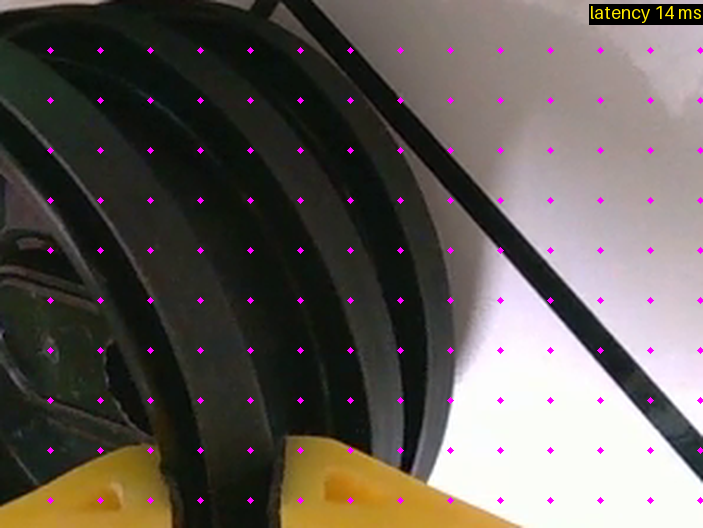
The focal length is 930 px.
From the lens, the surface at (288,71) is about 11.6 cm away.
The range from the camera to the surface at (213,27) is 11.7 cm.
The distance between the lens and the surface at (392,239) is 11.5 cm.
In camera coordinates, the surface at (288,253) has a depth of 10.1 cm.
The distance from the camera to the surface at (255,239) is 10.0 cm.
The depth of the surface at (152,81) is 10.2 cm.
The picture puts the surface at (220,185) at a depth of 10.0 cm.
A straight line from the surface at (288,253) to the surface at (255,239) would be 0.4 cm long.
